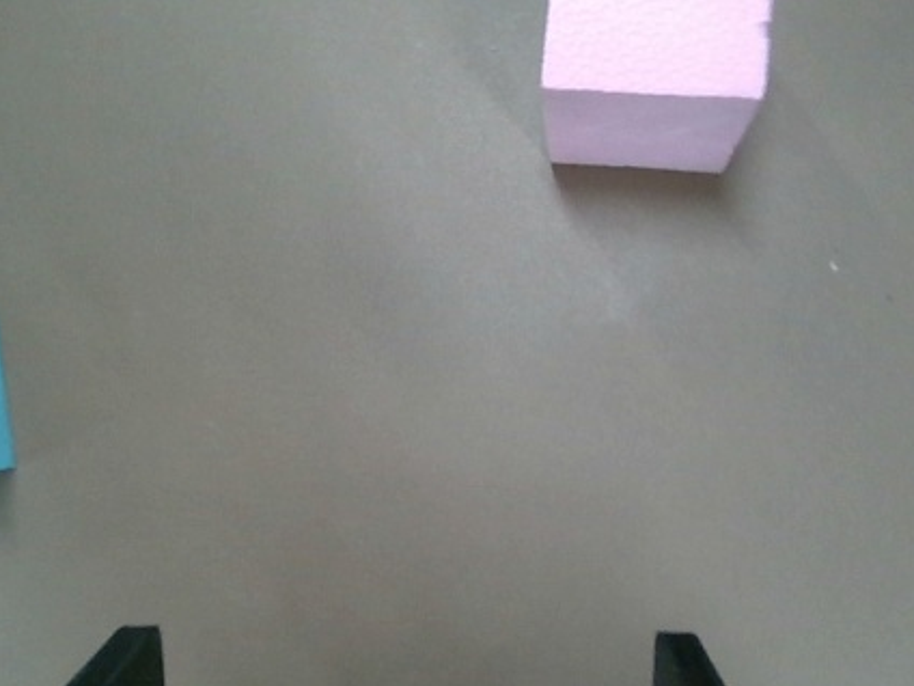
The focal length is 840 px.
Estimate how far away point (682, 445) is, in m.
0.276
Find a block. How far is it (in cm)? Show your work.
Pixel: (660, 7)
Opposite edges: (548, 17), (767, 34)
Apparent size = √((767 − 548)² + (34 − 17)²) = 220 px
Actual size ≈ 5.9 cm
Distance from the camera = focal length × actual size / apparent size = 840 × 5.9 / 220 = 22.5 cm
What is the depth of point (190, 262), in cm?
30.7
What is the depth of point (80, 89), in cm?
32.0
